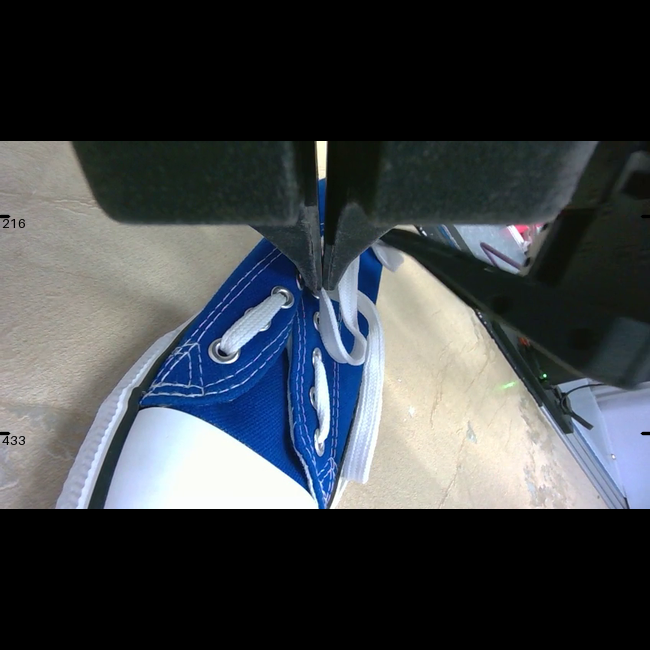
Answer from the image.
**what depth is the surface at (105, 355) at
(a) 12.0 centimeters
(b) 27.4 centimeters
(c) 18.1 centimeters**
a

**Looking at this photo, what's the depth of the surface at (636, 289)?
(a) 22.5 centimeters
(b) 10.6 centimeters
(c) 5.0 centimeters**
b

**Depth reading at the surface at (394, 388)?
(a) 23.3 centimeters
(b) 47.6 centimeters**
a

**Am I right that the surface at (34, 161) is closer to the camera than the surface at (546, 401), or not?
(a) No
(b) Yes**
b

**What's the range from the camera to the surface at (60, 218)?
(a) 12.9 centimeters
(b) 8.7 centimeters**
a

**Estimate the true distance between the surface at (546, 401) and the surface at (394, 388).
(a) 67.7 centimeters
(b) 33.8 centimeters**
b

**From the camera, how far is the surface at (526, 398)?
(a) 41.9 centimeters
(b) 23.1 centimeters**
a

